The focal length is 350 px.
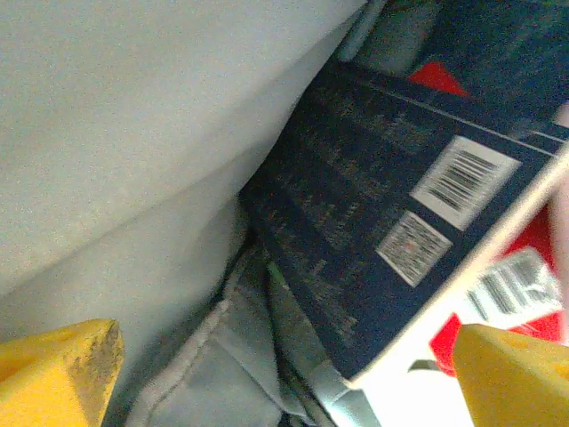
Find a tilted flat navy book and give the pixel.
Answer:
[347, 231]

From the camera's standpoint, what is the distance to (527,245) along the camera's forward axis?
0.485 feet

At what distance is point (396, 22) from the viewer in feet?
0.629

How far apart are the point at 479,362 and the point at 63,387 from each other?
3.69 inches

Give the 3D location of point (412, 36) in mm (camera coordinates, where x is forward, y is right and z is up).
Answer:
(187, 70, 96)

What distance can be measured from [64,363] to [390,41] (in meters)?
0.204

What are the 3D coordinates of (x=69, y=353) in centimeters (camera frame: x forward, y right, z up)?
(7.4, -4.6, -3.0)

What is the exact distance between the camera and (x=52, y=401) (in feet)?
0.225

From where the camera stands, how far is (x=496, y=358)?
0.252 ft

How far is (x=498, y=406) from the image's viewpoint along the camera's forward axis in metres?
0.076

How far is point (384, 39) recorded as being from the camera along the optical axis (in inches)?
7.63

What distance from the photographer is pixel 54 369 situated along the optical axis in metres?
0.069

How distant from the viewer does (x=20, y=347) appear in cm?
7.4
